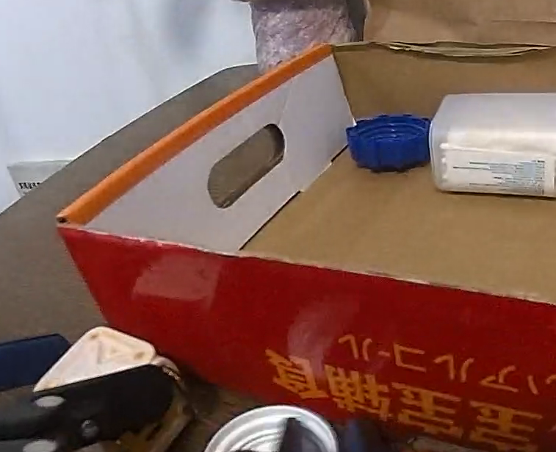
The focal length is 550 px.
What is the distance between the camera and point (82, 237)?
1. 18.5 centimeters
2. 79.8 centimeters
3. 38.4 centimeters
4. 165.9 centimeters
1. 18.5 centimeters
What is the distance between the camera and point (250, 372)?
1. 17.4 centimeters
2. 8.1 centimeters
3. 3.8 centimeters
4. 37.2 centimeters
1. 17.4 centimeters
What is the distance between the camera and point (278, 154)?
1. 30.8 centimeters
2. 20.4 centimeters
1. 30.8 centimeters
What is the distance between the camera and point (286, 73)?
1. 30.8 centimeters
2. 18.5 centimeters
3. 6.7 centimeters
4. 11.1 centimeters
1. 30.8 centimeters
